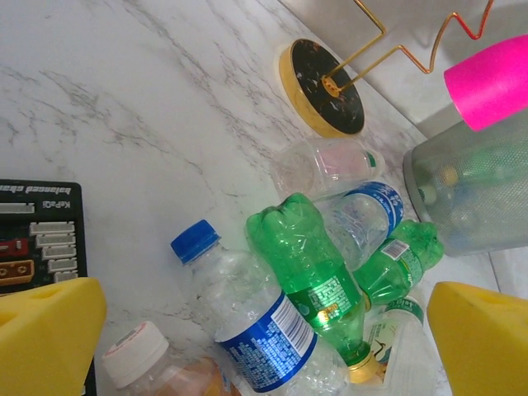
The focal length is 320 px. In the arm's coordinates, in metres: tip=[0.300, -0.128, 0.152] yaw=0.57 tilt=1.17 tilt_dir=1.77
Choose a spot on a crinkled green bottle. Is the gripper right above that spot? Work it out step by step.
Crinkled green bottle: at (309, 264)
Spot straight below the gripper: (135, 327)
Error right in the picture ≈ 0.118 m
Error up in the picture ≈ 0.055 m
Picture right, in the arm's axes = (cos(yaw), sin(yaw)) = (cos(0.57), sin(0.57)) = (0.842, 0.540)
Picture up, in the arm's axes = (-sin(yaw), cos(yaw)) = (-0.540, 0.842)
Move = error right × picture right + error up × picture up = 0.118 × (0.842, 0.540) + 0.055 × (-0.540, 0.842) = (0.070, 0.110) m
New position = tip + move = (0.300, -0.128) + (0.070, 0.110) = (0.370, -0.018) m
Length of the move = √(0.070² + 0.110²) = 0.130 m
Lined up (within 0.02 m)? 0.130 ≥ 0.02, so no
